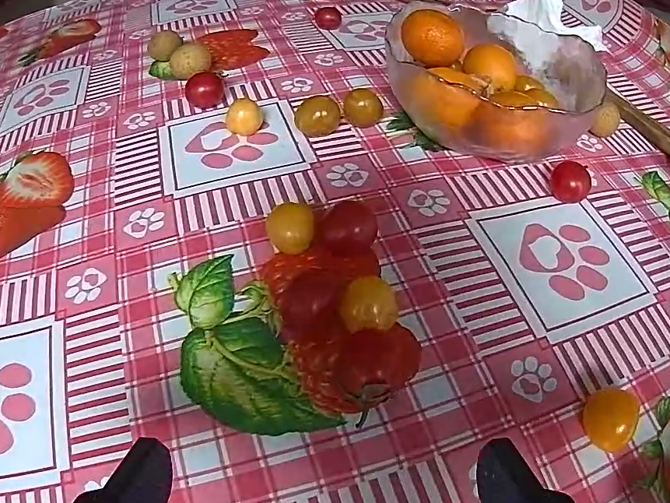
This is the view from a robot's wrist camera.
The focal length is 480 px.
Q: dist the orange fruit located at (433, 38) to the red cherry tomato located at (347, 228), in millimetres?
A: 129 millimetres
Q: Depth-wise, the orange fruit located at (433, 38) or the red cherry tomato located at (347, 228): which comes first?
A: the red cherry tomato
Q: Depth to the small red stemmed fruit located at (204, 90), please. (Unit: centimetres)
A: 24.6 centimetres
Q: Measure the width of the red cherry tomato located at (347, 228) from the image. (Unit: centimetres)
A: 2.2 centimetres
